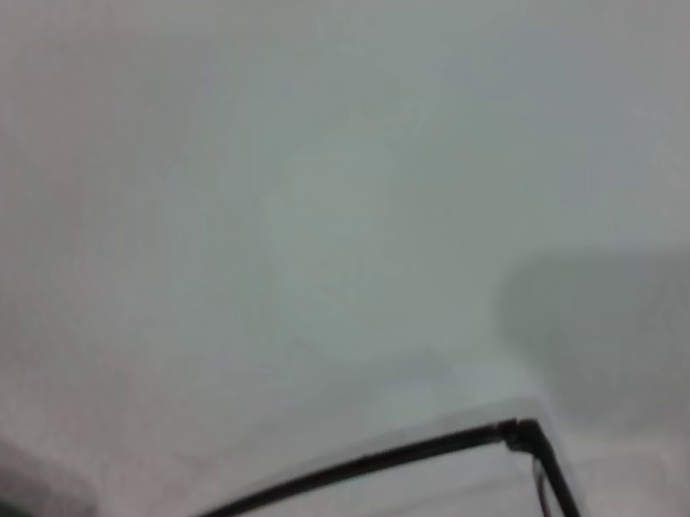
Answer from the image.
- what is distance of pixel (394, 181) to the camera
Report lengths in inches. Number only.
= 11.1
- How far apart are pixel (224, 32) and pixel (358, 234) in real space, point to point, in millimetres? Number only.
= 104
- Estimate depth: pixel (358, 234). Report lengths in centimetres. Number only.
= 27.6
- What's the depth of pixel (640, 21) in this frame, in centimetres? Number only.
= 29.0
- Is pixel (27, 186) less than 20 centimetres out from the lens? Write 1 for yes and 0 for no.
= 0
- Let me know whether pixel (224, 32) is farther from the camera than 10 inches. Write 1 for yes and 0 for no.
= 1
